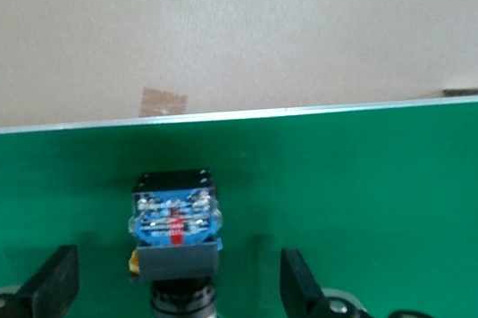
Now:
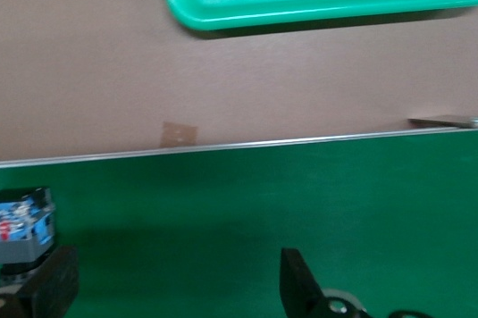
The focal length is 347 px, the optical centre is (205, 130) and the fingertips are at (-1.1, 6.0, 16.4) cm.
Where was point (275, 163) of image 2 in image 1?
[285, 138]
